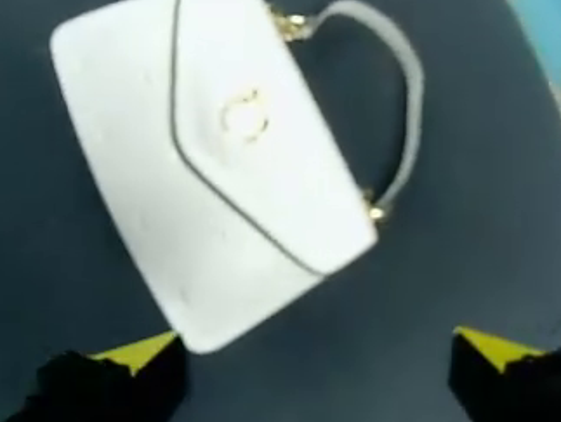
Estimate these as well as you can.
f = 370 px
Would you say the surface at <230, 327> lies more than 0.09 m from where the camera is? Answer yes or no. Yes.
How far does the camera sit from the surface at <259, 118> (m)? 0.194 m.
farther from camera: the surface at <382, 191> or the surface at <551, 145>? The surface at <551, 145>.
